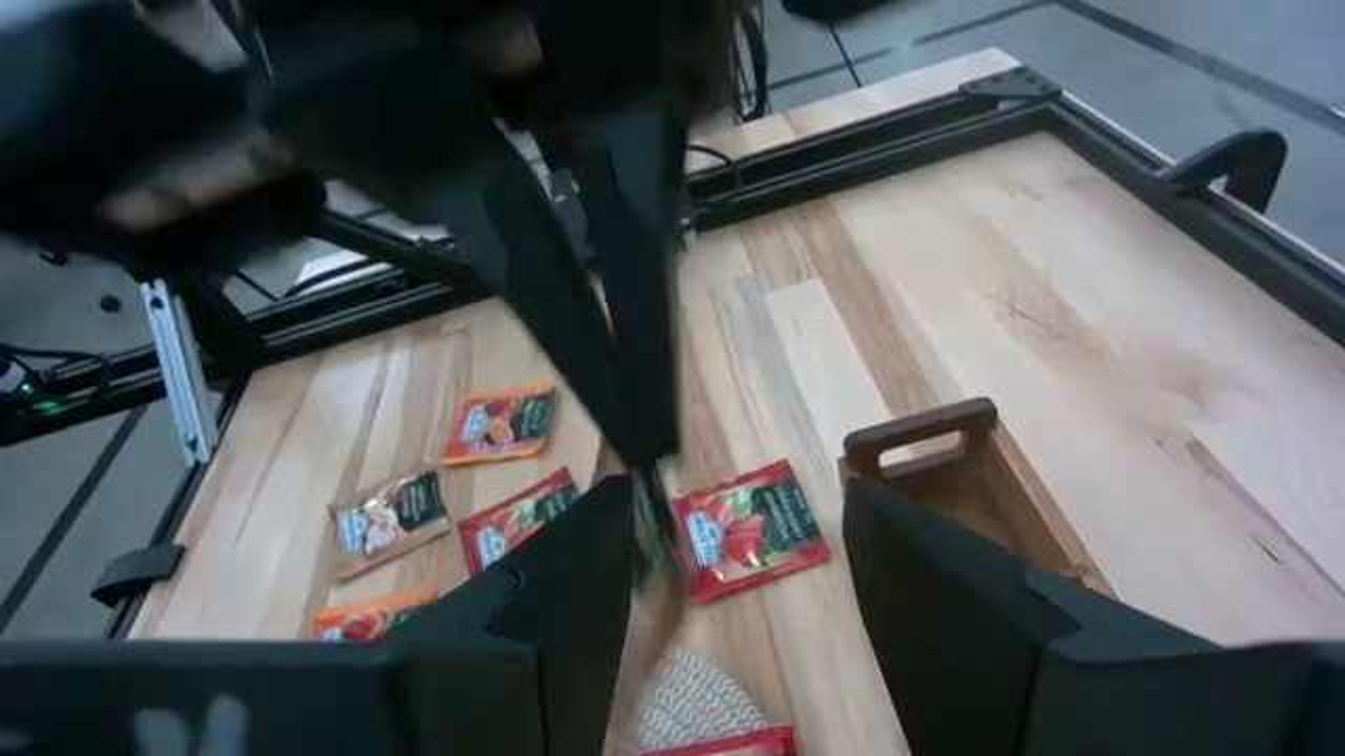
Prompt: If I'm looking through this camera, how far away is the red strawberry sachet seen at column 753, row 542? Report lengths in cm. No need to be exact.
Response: About 36 cm.

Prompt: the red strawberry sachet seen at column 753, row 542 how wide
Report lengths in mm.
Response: About 66 mm.

